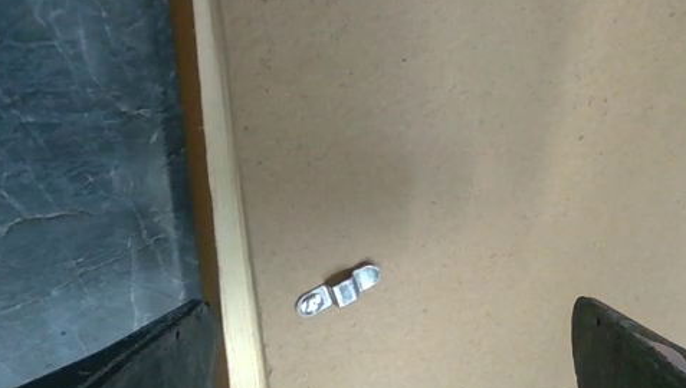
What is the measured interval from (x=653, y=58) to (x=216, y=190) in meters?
0.127

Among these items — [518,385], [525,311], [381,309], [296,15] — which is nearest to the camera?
[296,15]

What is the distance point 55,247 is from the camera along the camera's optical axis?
147 mm

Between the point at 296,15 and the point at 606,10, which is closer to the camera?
the point at 296,15

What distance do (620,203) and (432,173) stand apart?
79mm

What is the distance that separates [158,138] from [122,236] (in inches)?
1.03

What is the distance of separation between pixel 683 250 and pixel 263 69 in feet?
0.620

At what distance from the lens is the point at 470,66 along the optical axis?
0.483ft

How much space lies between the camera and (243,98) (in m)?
0.128

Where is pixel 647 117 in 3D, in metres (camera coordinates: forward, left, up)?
(0.184, -0.093, 0.024)

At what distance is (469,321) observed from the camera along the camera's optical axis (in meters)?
0.191

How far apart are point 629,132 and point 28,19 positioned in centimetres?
15.8

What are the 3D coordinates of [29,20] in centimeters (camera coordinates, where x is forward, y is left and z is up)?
(12.5, 5.9, 3.2)

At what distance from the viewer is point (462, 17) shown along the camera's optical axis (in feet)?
0.459

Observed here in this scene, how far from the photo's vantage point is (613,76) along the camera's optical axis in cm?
16.9

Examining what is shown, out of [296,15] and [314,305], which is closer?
[296,15]

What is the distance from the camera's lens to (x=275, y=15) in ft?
0.406

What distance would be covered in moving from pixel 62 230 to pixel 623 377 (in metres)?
0.123

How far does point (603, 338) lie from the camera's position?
119mm

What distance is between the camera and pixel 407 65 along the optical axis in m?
0.140

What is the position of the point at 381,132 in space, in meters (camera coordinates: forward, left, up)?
(0.146, -0.009, 0.014)

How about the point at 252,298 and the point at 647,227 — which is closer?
the point at 252,298

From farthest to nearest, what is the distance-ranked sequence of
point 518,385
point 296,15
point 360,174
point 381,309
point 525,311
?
1. point 518,385
2. point 525,311
3. point 381,309
4. point 360,174
5. point 296,15
